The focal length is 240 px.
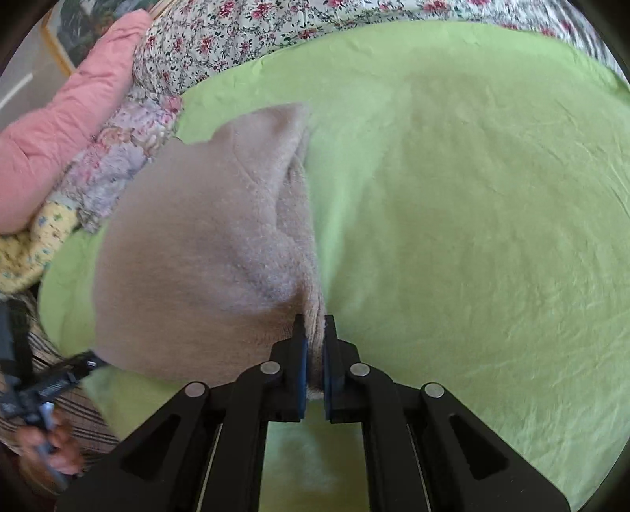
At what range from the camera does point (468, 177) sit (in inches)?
5.31

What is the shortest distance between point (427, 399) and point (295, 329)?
0.199 feet

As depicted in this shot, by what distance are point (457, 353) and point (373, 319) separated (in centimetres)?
4.7

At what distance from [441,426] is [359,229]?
13.0 cm

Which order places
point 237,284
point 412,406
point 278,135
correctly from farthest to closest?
1. point 278,135
2. point 237,284
3. point 412,406

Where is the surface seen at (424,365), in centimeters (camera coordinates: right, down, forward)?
(4.8, 4.6, 9.1)

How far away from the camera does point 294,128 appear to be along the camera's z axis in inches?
7.13

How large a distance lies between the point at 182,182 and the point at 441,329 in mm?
206

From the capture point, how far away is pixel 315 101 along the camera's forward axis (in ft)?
1.007

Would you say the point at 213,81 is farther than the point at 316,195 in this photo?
Yes

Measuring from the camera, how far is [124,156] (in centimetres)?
45.4

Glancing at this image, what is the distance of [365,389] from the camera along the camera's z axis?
0.069m

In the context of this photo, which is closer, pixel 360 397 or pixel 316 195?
pixel 360 397

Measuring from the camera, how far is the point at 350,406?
2.56 inches

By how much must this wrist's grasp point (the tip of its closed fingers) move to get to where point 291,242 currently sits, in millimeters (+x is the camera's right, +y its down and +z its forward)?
(-13, -47, 2)

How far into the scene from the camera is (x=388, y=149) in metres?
0.198

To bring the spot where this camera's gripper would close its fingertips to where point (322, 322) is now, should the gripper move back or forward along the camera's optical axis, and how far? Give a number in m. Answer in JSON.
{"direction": "back", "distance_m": 0.021}

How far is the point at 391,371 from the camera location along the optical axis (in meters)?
0.098

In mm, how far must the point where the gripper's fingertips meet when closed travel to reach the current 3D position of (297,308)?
20

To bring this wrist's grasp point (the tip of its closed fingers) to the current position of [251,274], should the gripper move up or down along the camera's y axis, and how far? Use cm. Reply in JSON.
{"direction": "up", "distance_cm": 3.0}

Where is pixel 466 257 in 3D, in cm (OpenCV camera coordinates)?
(7.8, -0.2, 10.7)

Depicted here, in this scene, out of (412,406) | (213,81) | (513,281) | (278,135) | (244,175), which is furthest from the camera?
(213,81)

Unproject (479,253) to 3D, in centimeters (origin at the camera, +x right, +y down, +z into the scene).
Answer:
(8.6, -0.4, 10.4)

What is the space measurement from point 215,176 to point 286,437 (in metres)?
0.173

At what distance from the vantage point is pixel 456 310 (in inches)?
3.82

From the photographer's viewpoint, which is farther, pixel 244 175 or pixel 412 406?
pixel 244 175

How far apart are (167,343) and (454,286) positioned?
15.9 centimetres
